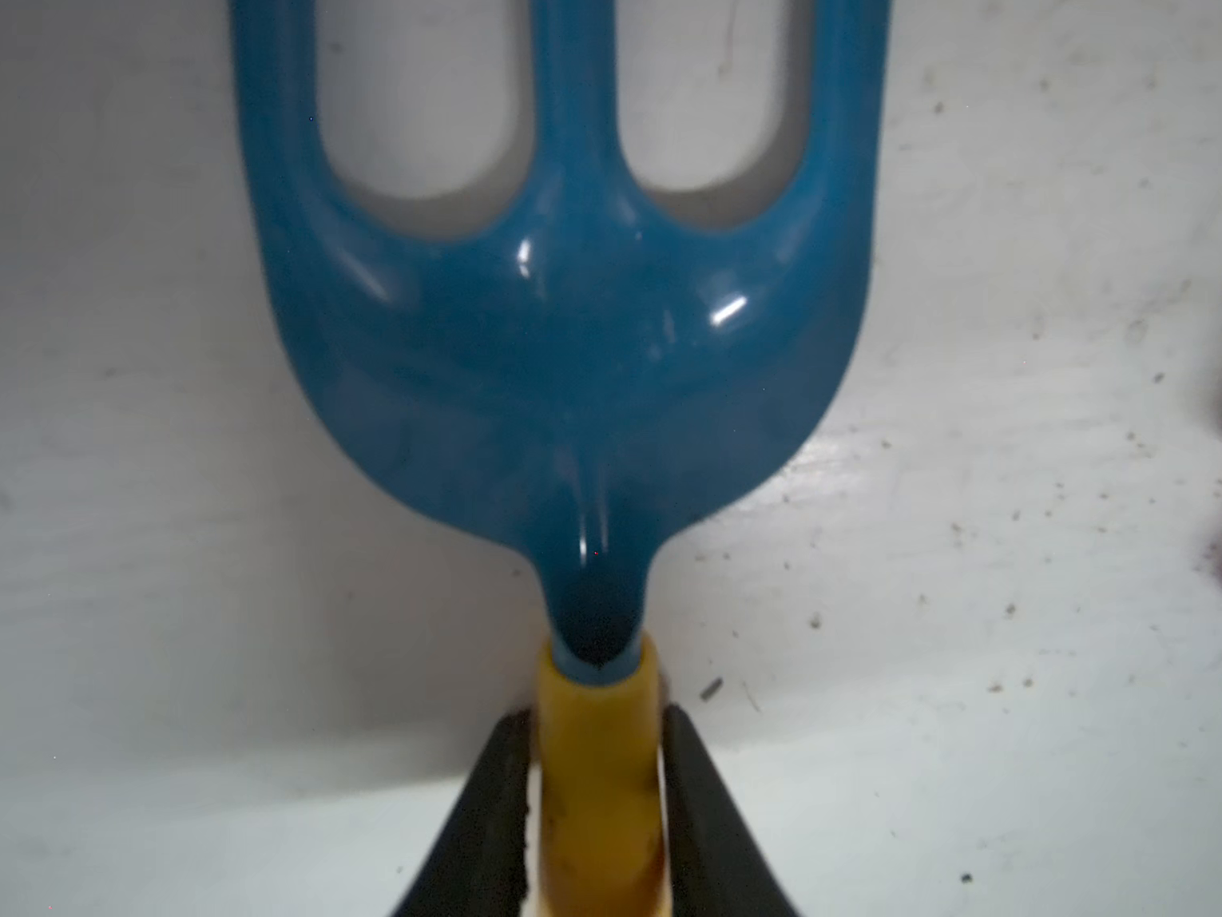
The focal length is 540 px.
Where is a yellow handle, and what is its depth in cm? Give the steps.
Position in the image: (597, 725)
Endpoints: (542, 779), (658, 776)
Size in pixels = √((658 - 542)² + (779 - 776)²) = 116 px
Physical size ≈ 1.7 cm
Depth = focal length × physical size / size in pixels = 540 × 1.7 / 116 = 7.9 cm
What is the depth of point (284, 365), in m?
0.068
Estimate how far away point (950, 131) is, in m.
0.066
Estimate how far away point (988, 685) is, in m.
0.100
